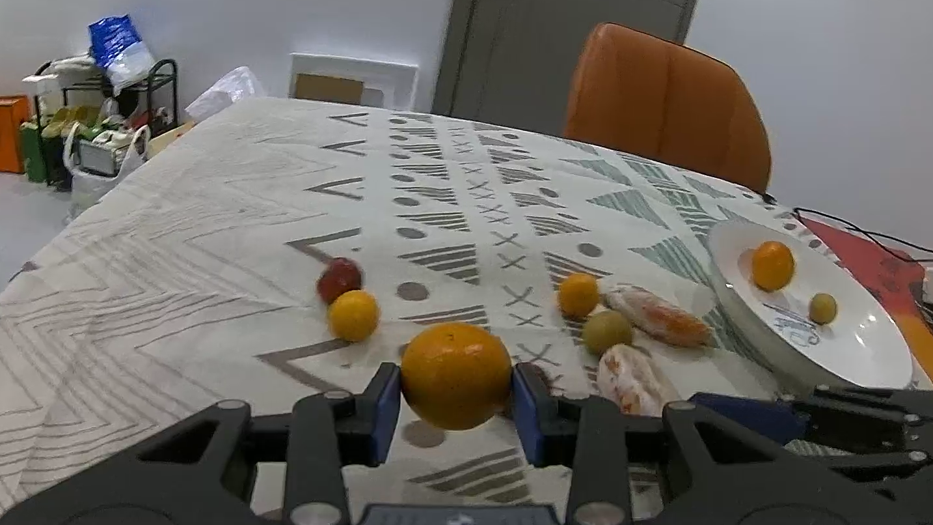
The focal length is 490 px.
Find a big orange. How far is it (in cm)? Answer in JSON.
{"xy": [457, 375], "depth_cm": 13.7}
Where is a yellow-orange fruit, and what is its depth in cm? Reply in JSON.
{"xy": [353, 314], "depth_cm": 21.6}
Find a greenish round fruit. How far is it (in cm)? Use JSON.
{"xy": [823, 308], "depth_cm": 30.6}
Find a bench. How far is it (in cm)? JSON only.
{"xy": [203, 241], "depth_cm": 25.6}
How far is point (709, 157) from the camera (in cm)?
83.5
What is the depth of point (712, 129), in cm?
81.9
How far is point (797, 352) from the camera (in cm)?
22.1
